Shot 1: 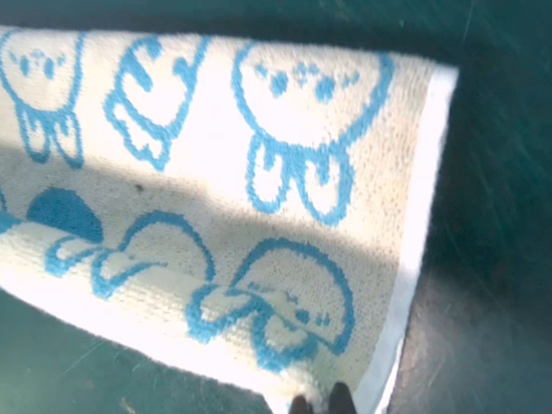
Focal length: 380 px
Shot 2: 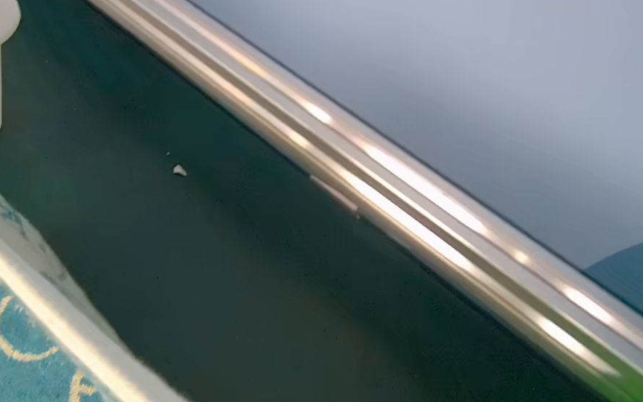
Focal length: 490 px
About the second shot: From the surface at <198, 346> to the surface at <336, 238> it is 130 mm.
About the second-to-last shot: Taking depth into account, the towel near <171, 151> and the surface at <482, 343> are 130 mm apart.
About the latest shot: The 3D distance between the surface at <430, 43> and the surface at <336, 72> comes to 72 mm.
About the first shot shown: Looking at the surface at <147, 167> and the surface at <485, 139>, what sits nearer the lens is the surface at <485, 139>.
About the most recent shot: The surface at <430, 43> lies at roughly 300 mm from the camera.
